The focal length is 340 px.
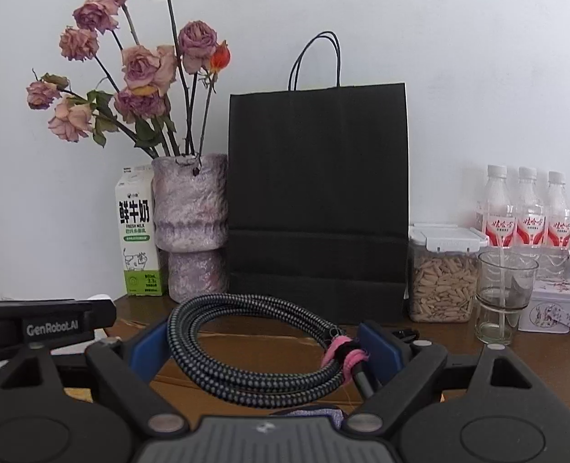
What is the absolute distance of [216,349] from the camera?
29.5cm

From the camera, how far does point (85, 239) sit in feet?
2.302

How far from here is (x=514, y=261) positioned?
0.384m

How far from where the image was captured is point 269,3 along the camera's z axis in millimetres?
502

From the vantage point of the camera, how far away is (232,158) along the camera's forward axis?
467 millimetres

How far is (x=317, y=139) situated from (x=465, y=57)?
0.994 ft

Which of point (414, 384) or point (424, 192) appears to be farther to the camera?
point (424, 192)

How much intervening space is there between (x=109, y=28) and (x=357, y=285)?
49.4 centimetres

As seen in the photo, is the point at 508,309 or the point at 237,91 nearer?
the point at 508,309

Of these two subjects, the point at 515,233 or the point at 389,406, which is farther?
the point at 515,233

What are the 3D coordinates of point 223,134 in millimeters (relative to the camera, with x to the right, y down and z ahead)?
(-106, -169, 567)

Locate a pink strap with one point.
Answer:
(357, 356)

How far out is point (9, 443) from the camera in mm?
34

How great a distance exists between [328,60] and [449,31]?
0.714 ft

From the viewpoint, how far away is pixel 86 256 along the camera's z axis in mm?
711

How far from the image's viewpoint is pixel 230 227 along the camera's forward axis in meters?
0.481

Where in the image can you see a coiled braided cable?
[257,347]

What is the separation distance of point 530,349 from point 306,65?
1.728 ft

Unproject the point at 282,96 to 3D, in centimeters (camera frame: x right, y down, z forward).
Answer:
(-0.2, -18.8, 44.7)
